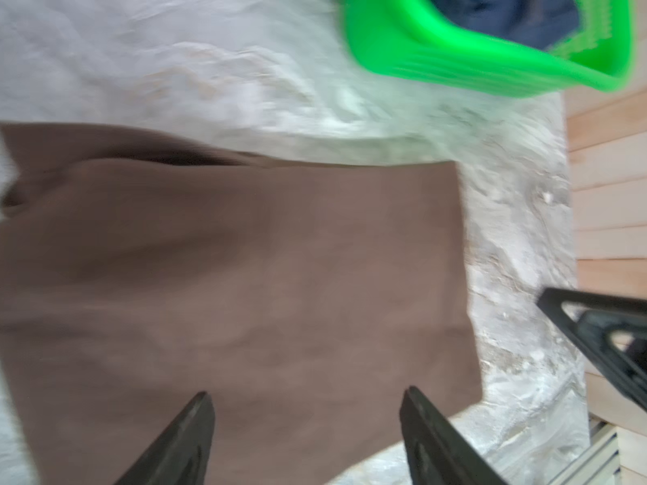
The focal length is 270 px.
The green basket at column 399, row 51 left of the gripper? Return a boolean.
false

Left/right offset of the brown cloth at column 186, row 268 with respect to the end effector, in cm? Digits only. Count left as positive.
7.6

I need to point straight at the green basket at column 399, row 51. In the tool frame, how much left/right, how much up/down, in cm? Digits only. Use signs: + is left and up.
(-8.2, 12.5)

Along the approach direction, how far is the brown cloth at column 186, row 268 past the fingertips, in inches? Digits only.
3.6

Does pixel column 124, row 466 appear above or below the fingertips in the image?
below

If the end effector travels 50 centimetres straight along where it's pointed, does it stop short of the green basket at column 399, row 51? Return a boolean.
false

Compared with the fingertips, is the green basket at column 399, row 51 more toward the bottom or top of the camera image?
top

